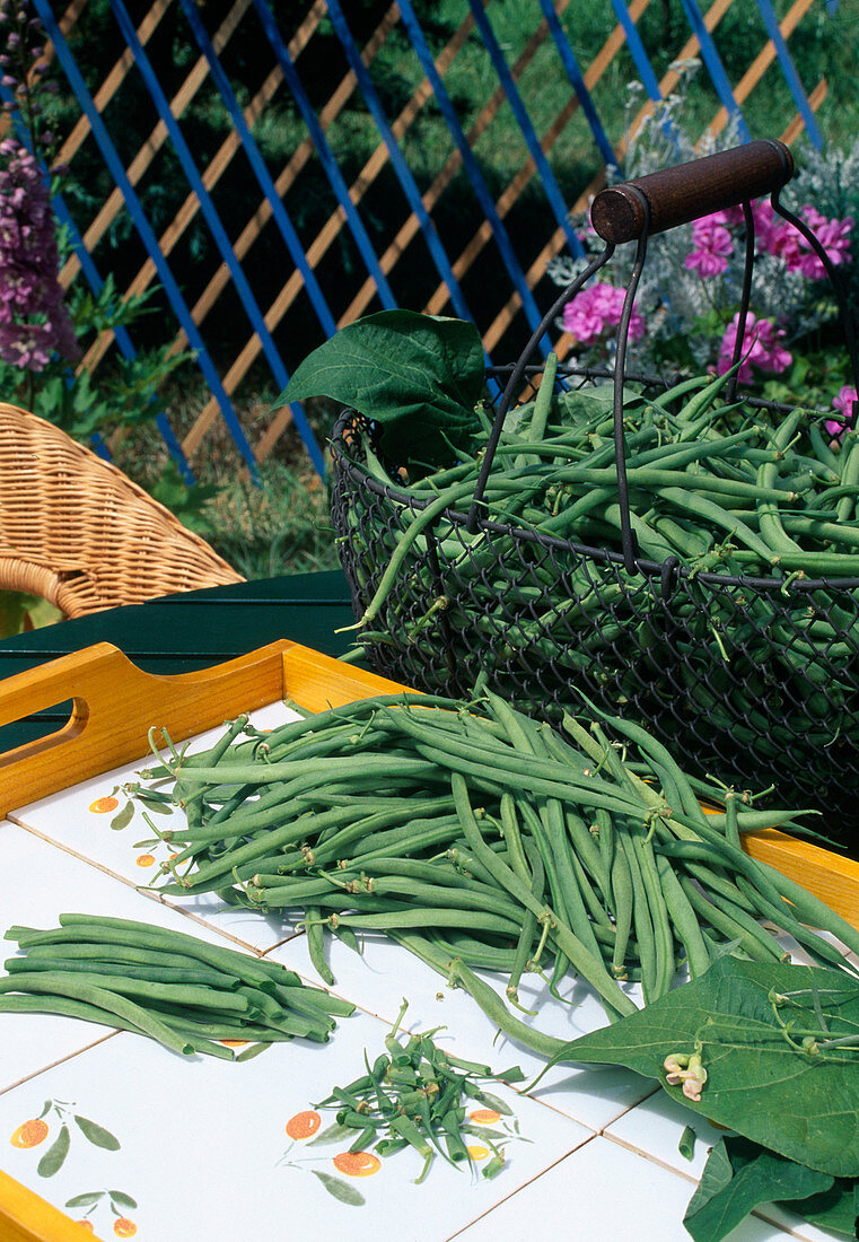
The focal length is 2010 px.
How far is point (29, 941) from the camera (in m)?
0.902
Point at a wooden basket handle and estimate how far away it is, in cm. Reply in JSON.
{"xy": [690, 190], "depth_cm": 99.3}
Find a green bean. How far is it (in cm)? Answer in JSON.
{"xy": [535, 907], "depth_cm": 88.4}
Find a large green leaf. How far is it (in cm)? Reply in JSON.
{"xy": [401, 381], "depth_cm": 114.4}
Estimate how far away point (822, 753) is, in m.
0.947
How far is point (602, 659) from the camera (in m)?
0.994
